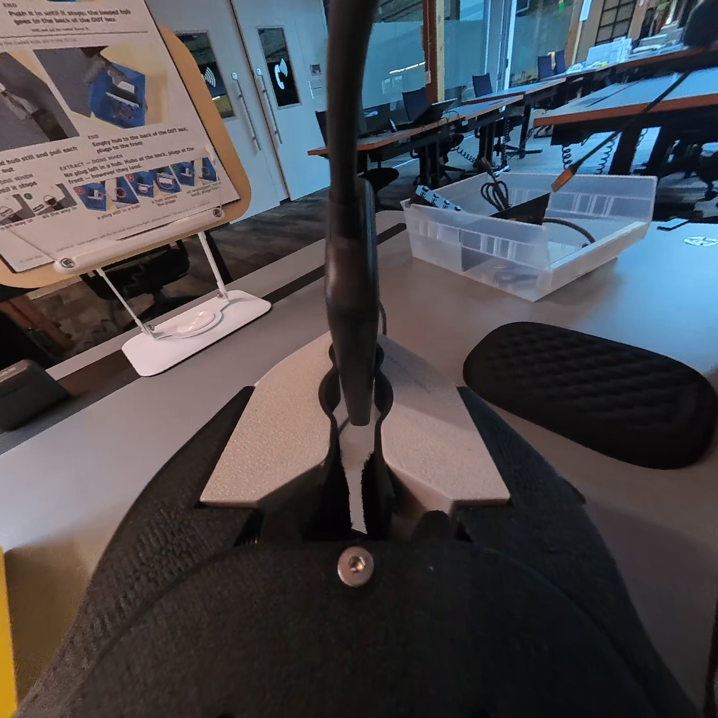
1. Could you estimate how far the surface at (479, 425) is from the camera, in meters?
0.081 m
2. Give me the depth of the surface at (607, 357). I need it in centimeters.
28.0 cm
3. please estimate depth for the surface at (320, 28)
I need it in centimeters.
436.0 cm
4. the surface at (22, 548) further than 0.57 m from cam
no
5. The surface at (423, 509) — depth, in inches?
2.6 in
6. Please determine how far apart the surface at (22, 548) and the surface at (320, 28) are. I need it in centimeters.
642.6 cm
